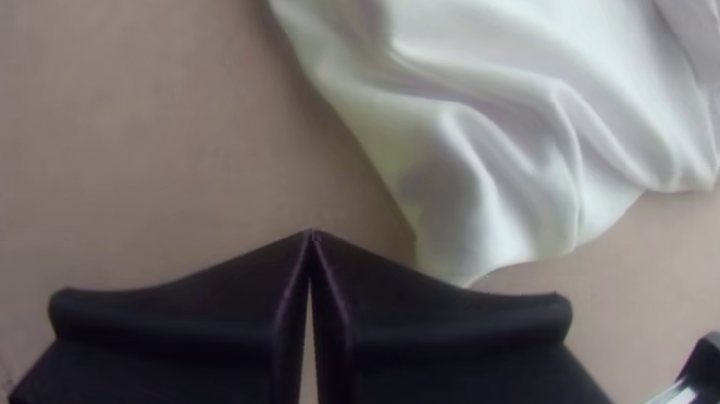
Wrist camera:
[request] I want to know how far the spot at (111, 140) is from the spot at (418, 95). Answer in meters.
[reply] 0.148 m.
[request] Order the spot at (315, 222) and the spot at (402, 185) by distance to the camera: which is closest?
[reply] The spot at (402, 185).
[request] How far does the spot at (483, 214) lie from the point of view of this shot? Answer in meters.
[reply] 0.121 m.
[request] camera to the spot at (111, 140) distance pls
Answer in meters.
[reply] 0.155 m.
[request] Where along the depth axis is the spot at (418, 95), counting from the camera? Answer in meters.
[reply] 0.124 m.
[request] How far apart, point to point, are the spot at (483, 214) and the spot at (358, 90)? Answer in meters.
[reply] 0.060 m.
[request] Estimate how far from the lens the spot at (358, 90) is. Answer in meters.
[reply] 0.125 m.
